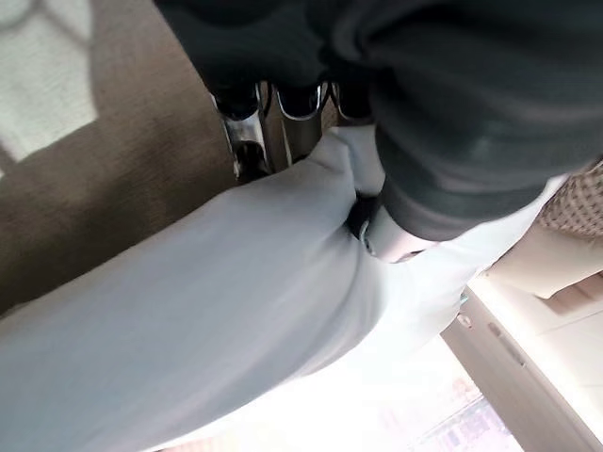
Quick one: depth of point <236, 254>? 4.2 in
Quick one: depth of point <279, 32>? 2.6 in
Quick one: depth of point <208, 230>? 4.2 in
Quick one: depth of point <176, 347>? 4.1 in
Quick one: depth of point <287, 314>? 4.6 in
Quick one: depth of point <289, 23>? 2.4 in
